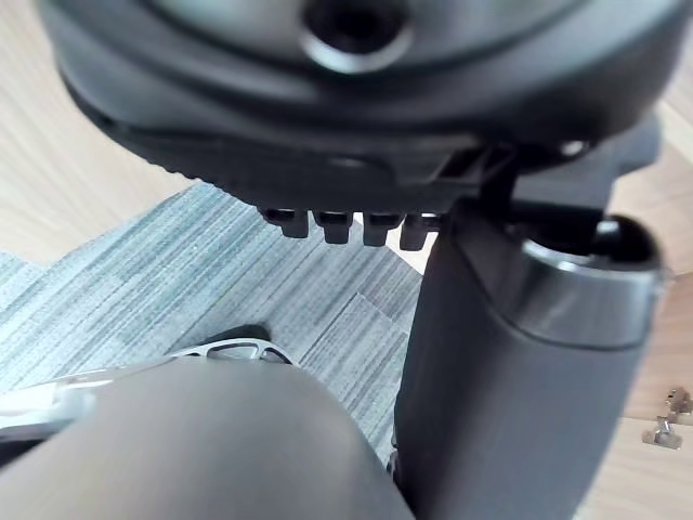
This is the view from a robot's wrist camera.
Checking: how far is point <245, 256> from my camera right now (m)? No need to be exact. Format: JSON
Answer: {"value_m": 0.59}
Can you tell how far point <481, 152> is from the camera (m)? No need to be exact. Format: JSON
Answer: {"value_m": 0.05}
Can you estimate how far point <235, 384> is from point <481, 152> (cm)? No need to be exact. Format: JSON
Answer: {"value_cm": 9}
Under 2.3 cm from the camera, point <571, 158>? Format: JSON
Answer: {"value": false}
